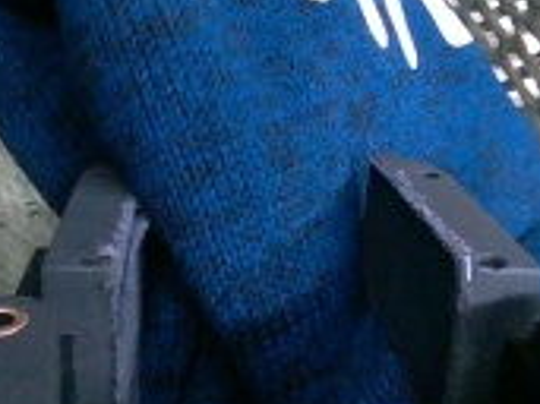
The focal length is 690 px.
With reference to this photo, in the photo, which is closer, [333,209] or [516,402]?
[516,402]

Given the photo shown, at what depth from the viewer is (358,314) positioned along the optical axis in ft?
0.328

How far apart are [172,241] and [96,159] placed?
0.95 inches

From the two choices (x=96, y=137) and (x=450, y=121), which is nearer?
(x=96, y=137)

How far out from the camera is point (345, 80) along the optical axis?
120 millimetres

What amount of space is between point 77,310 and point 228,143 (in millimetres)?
31

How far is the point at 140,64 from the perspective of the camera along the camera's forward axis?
8.8 centimetres

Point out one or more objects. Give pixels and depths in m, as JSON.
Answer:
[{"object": "blue garment", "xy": [273, 105], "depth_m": 0.097}]

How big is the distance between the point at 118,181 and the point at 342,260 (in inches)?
1.31

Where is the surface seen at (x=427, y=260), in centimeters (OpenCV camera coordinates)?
(1.8, 0.7, 8.4)

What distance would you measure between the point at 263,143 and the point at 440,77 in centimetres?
8.1

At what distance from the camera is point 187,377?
0.304 ft

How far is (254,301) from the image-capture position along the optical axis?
8.9cm

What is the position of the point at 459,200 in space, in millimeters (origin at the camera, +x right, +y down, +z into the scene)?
(24, 0, 90)

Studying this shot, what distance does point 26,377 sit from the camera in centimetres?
6.0

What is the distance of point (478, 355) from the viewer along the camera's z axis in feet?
0.257

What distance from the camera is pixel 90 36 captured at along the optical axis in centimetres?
8.8

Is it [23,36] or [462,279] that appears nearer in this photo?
[462,279]
